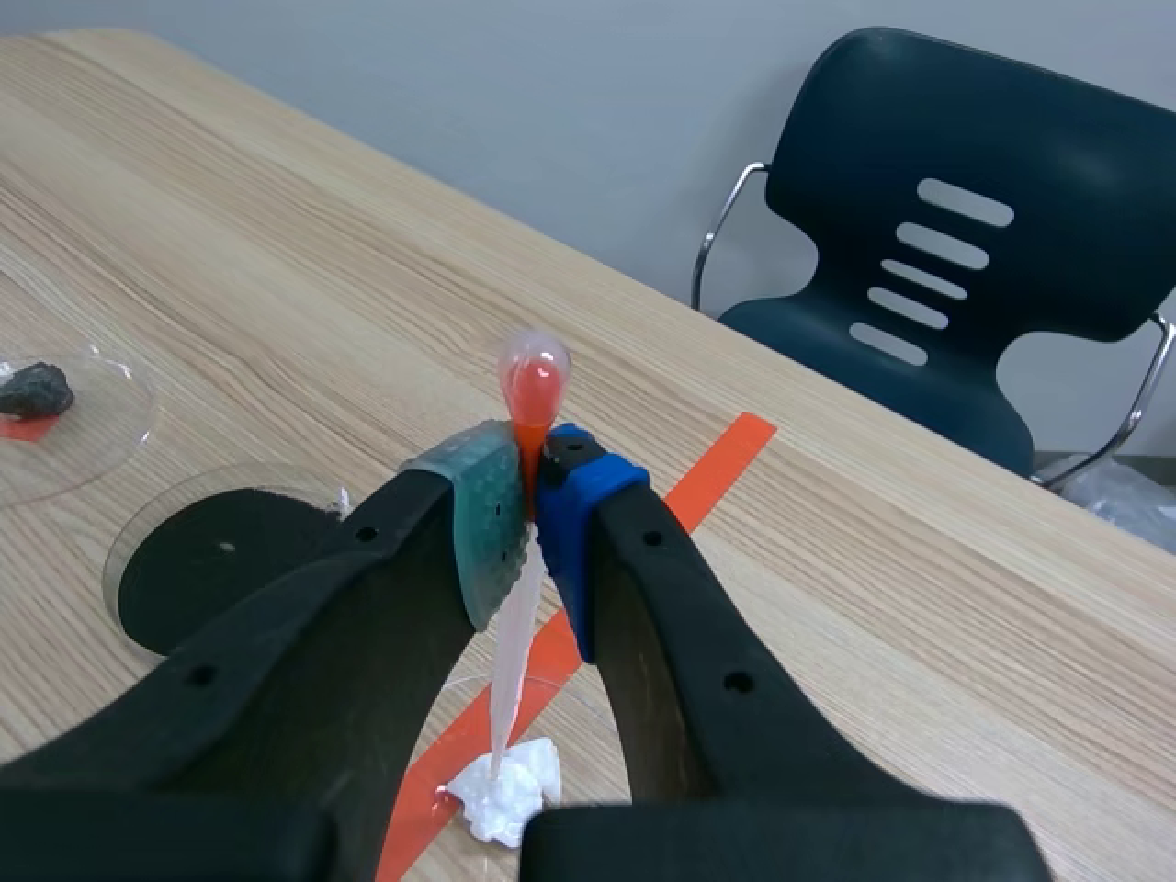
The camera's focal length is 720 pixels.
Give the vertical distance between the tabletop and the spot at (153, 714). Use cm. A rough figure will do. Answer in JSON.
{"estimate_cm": 17}
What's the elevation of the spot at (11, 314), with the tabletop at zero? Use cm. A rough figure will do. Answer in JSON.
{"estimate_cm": 0}
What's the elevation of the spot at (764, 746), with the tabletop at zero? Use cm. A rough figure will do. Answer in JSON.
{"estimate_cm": 18}
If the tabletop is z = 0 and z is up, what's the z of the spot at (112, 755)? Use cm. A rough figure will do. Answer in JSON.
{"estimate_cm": 17}
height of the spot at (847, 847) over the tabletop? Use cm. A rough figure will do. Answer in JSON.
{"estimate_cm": 19}
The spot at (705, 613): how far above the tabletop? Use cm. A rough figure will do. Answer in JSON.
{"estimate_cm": 17}
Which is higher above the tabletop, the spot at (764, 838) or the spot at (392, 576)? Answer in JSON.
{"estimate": "spot at (764, 838)"}
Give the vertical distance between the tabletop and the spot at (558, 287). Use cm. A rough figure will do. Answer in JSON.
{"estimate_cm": 0}
